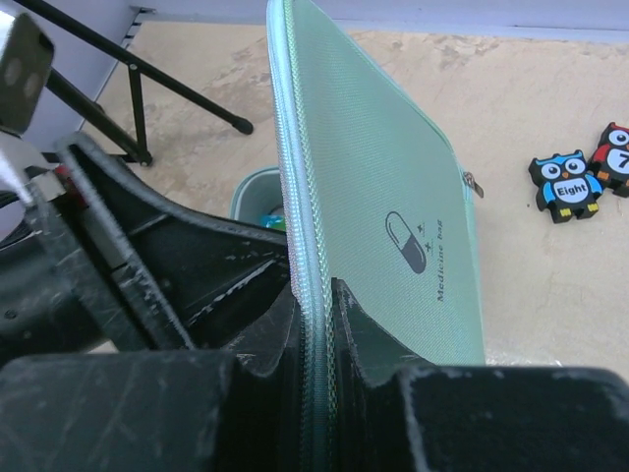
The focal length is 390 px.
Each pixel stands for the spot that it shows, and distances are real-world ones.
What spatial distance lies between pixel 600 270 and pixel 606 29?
306mm

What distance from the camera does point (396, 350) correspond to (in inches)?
3.19

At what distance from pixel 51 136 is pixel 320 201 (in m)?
0.648

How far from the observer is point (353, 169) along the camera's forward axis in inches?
6.68

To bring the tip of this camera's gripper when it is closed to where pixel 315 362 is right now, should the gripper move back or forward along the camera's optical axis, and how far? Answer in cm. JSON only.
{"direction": "back", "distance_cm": 4.7}

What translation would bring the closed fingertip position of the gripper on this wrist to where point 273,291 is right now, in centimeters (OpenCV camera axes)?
(-2.0, 0.3, 1.7)

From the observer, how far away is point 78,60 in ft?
2.047

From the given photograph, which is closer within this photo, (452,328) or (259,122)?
(452,328)

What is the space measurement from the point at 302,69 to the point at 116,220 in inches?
3.70

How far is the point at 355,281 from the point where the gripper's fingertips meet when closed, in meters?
0.015

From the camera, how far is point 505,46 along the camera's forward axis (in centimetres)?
47.0

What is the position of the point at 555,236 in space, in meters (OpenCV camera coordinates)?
(0.231, -0.006, 0.380)

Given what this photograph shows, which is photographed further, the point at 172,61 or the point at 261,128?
the point at 172,61

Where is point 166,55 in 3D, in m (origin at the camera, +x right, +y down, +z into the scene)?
(-0.246, -0.294, 0.604)

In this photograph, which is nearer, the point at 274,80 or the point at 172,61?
the point at 274,80

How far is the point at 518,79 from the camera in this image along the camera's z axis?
1.477 feet

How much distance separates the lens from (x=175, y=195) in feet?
1.651

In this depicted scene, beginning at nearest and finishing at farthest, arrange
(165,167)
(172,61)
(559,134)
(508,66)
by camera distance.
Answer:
(559,134) < (508,66) < (165,167) < (172,61)

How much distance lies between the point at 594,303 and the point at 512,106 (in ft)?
0.760

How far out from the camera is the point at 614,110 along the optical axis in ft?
1.349

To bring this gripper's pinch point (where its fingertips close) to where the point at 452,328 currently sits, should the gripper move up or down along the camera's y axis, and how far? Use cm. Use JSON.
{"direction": "down", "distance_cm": 2.8}

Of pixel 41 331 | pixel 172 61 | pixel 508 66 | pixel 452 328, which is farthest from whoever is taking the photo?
pixel 172 61

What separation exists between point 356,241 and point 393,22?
0.481 metres

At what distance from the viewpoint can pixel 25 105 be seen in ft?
0.516

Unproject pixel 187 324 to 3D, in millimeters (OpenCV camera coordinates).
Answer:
(-52, 31, 148)

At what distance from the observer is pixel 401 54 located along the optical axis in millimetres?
501

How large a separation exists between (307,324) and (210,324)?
0.067 m
